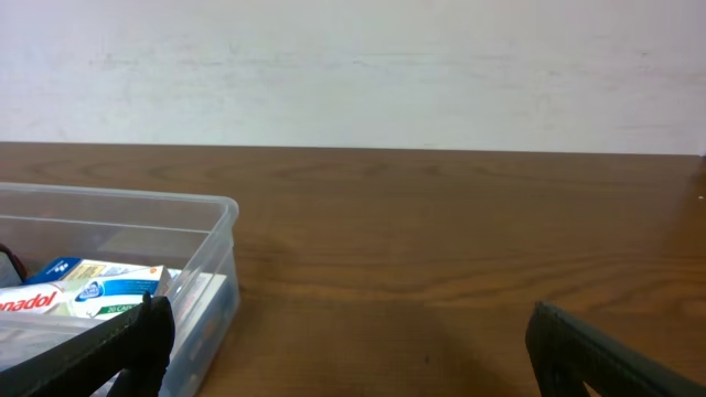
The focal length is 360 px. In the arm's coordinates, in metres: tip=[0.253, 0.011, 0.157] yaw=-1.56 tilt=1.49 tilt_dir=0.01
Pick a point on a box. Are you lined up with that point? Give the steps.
Box: pixel (89, 288)
Where the gripper would land if it went straight down: below the picture
Gap right in the picture ≈ -0.182 m
Gap up in the picture ≈ 0.113 m
Picture right, in the arm's axes = (cos(yaw), sin(yaw)) = (cos(-1.56), sin(-1.56)) = (0.011, -1.000)
Picture up, in the arm's axes = (-sin(yaw), cos(yaw)) = (1.000, 0.011)
Move = gap right · picture right + gap up · picture up = -0.182 · (0.011, -1.000) + 0.113 · (1.000, 0.011) = (0.111, 0.183) m
Goal = tip + move = (0.253, 0.011) + (0.111, 0.183) = (0.364, 0.194) m
Length of the move = √(0.111² + 0.183²) = 0.214 m
Lined up (within 0.02 m)? 0.214 ≥ 0.02, so no
